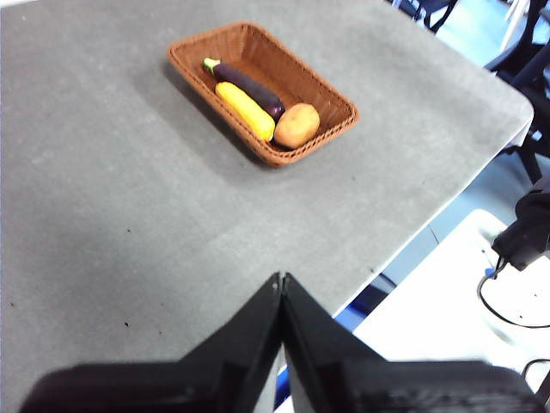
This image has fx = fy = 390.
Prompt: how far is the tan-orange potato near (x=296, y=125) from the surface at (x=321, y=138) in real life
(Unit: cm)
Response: approx. 5.0cm

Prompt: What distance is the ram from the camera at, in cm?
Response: I can't tell, because I don't see any ram.

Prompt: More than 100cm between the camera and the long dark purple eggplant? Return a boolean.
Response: false

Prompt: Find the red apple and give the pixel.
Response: I can't spot any red apple.

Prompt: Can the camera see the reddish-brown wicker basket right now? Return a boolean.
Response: true

